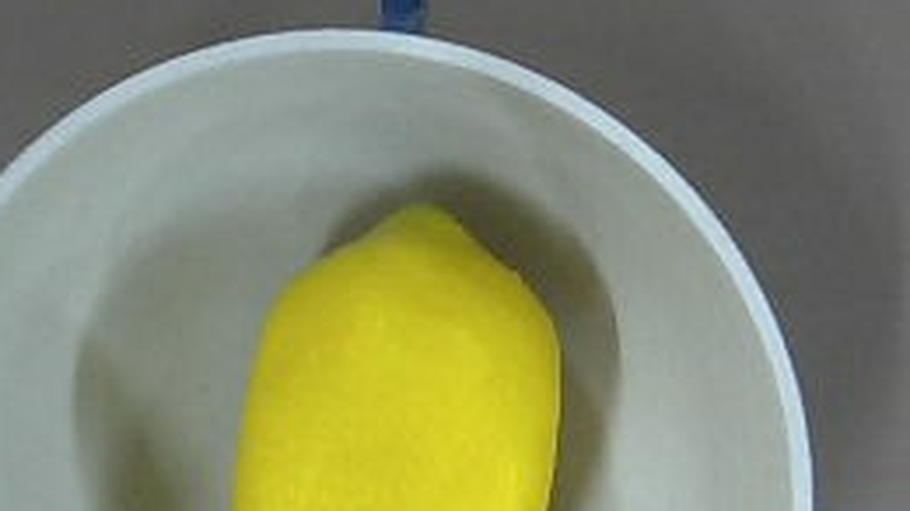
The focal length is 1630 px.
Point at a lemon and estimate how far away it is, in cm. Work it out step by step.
Pixel: (400, 432)
Endpoints: (238, 448), (548, 500)
Size in pixels = √((548 − 238)² + (500 − 448)²) = 314 px
Real size ≈ 5.4 cm
Depth = focal length × real size ÷ size in pixels = 1630 × 5.4 ÷ 314 = 28.0 cm
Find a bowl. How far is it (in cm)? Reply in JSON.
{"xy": [89, 316], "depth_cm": 30.8}
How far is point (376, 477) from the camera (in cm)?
27.2
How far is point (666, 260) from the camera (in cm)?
26.9
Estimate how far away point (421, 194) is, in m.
0.311
